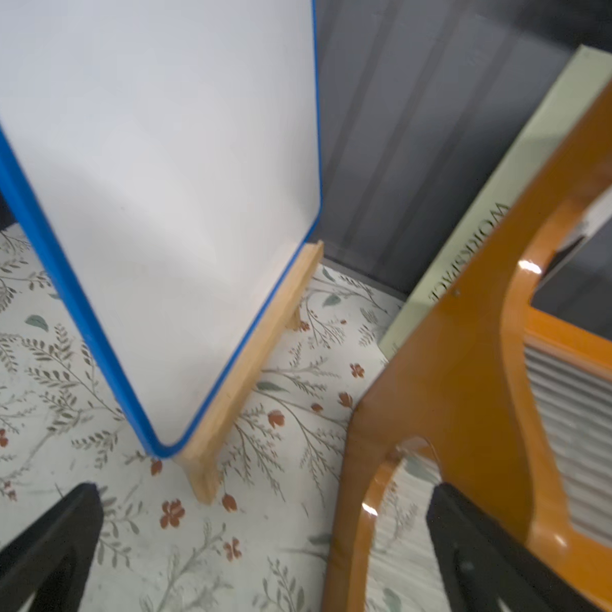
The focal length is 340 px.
What forward advance puts the fingertips level with the blue-framed whiteboard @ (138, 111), in m? -> 0.089 m
Say whether I should move up or down, in my camera's view, to point at the blue-framed whiteboard. -> up
Relative to my gripper, is the blue-framed whiteboard on the left or the right? -> left
